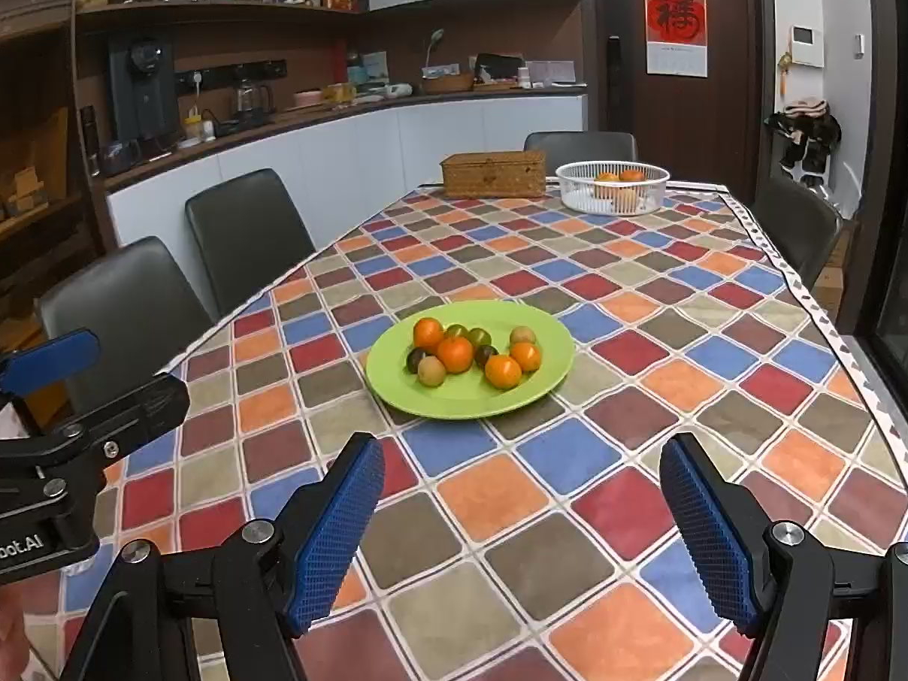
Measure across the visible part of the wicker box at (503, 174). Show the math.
Real size ≈ 25.4 cm
Edge pixels: (443, 175), (544, 174)
Size in pixels = √((544 - 443)² + (175 - 174)²) = 101 px
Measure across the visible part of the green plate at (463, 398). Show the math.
Real size ≈ 21.7 cm
Edge pixels: (366, 367), (572, 353)
Size in pixels = √((572 - 366)² + (367 - 353)²) = 206 px
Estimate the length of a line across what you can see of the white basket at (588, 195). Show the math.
Real size ≈ 22.9 cm
Edge pixels: (561, 188), (664, 188)
Size in pixels = 664 - 561 = 103 px
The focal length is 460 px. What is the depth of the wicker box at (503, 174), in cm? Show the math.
Distance = focal length × real size / size in pixels = 460 × 25.4 / 101 = 115.7 cm
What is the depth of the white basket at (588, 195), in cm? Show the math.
Distance = focal length × real size / size in pixels = 460 × 22.9 / 103 = 102.3 cm
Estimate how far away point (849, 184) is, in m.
1.641
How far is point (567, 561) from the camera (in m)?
0.282
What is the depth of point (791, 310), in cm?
56.7
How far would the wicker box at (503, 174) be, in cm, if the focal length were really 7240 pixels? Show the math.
Distance = focal length × real size / size in pixels = 7240 × 25.4 / 101 = 1820.8 cm
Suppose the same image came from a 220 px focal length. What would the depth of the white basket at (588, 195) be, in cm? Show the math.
Distance = focal length × real size / size in pixels = 220 × 22.9 / 103 = 48.9 cm
